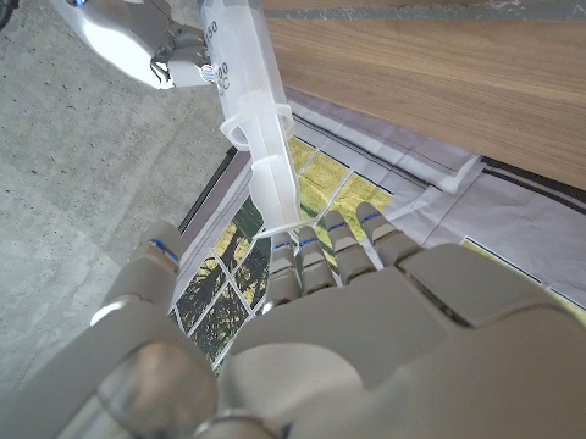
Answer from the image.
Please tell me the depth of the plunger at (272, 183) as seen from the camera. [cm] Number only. 17.6
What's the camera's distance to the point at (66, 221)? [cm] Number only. 79.7
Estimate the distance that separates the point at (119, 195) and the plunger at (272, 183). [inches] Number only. 32.4
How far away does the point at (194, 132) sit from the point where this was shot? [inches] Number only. 34.2
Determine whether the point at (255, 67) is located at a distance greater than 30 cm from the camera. No
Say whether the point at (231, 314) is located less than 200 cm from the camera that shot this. Yes
